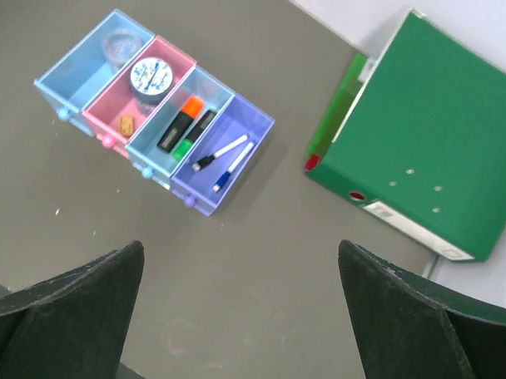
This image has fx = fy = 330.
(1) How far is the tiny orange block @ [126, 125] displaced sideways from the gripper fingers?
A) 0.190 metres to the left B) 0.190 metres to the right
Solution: A
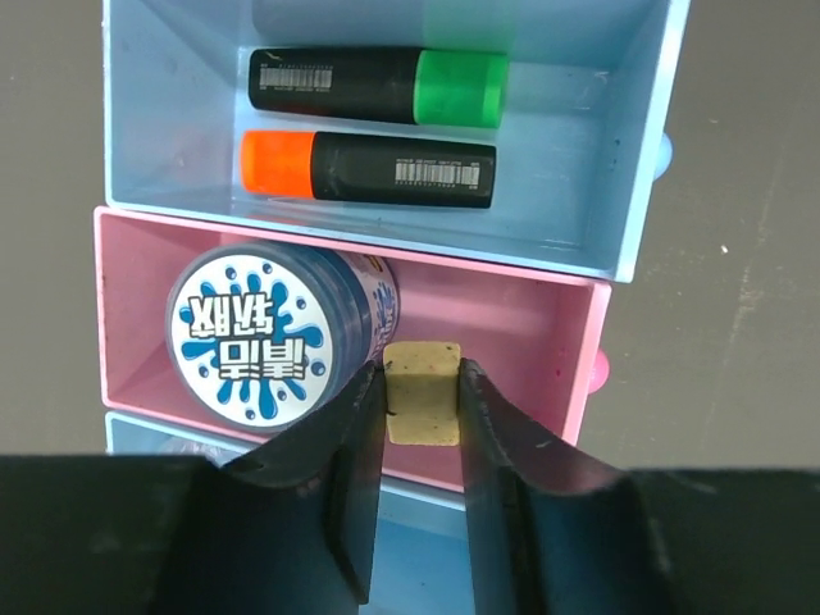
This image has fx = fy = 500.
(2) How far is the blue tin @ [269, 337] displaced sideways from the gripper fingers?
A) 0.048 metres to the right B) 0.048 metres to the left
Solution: B
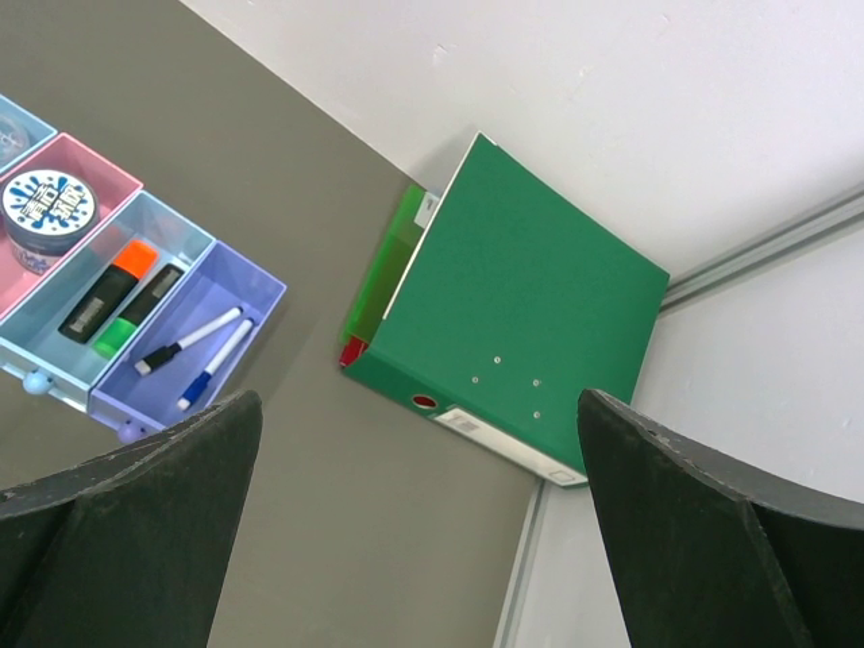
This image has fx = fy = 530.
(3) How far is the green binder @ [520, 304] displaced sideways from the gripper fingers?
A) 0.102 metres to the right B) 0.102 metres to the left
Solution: A
